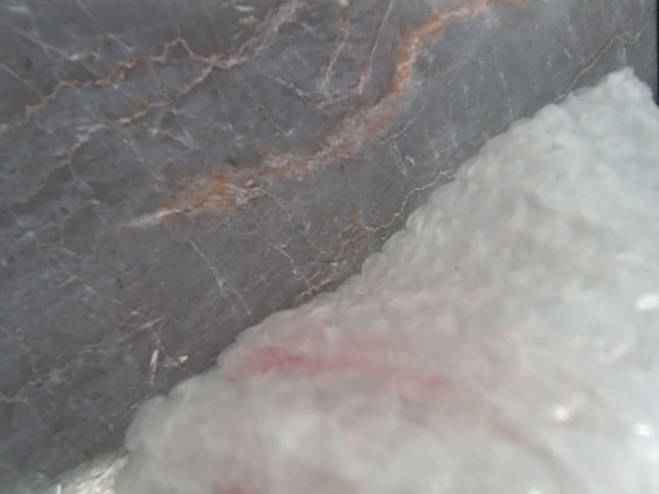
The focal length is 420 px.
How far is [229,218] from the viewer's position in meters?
0.117

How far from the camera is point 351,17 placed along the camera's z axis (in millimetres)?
133

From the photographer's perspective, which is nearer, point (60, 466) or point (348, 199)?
point (60, 466)

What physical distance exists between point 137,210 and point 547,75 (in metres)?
0.165

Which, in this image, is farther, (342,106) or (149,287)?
(342,106)

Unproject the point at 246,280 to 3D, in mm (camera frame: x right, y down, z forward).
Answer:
(-25, 10, 120)

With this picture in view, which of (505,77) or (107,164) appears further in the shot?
(505,77)

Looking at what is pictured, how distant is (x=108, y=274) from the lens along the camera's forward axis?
0.102m

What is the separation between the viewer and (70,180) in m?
0.097

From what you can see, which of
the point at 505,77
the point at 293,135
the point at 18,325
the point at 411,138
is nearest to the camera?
the point at 18,325

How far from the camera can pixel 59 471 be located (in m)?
0.098

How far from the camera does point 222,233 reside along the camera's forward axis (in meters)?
0.116

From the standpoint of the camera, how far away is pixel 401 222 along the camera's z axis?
148 mm

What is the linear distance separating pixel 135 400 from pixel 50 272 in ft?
0.124

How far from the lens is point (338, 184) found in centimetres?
13.4

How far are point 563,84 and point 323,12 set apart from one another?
0.114m

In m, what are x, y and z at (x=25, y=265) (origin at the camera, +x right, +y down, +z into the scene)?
(-0.072, 0.004, 0.093)

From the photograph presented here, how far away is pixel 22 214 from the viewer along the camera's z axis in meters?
0.092

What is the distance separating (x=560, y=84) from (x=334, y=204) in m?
0.117

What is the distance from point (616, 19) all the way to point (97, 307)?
9.28 inches

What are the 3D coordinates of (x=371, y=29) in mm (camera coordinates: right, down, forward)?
(12, -63, 137)

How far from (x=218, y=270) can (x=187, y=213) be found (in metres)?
0.017

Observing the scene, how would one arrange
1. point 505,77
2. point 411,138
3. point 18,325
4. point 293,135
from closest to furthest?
point 18,325, point 293,135, point 411,138, point 505,77
